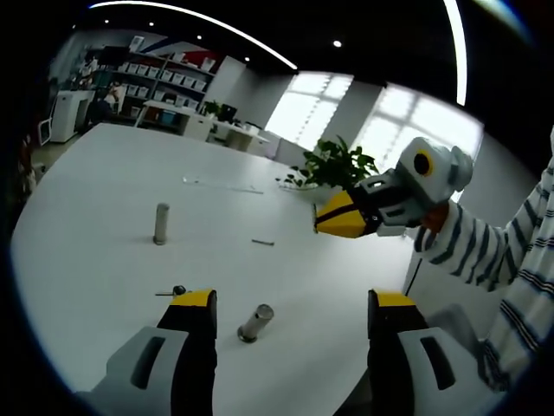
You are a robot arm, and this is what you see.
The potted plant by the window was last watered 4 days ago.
How far off is the point at (291, 229) from whoever took this picture? I need it in meters. Leave out the unit.
Answer:
0.52
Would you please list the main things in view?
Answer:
Table, metal pins, grippers, plant, windows, shelves, person's striped sleeve
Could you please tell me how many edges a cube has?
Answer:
A cube has twelve edges.
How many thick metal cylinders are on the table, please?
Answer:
Two
Camera-to-point at (361, 135) range? I need it in meters. Leave out the unit.
Answer:
2.53
how far away is the loose cotter pin seen at (262, 243) from the camera in this shot
I need it in meters. Leave out the unit.
Answer:
0.39
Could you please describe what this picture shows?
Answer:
A wide-angle view from a gripper shows a white table with small metal parts on it, while a person in a striped top holds another yellow-tipped gripper near a green plant.
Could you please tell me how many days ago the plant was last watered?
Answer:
The plant was last watered 4 days ago.
